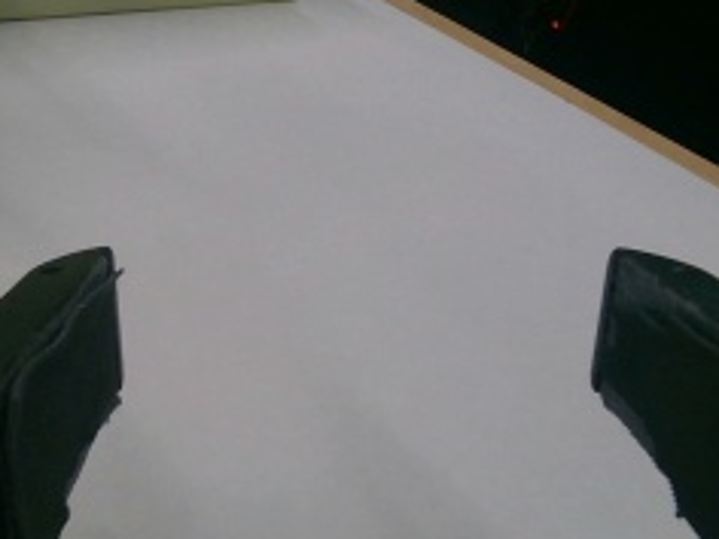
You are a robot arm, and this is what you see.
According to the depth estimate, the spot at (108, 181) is 253 millimetres from the camera.
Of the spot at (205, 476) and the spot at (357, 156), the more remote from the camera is the spot at (357, 156).
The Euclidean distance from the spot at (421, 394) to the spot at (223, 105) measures 186 millimetres.
